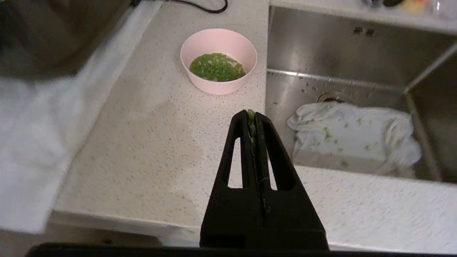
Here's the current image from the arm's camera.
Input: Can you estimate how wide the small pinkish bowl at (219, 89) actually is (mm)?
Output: 116 millimeters wide.
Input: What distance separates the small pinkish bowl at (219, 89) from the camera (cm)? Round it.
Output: It's roughly 34 centimeters from the lens.
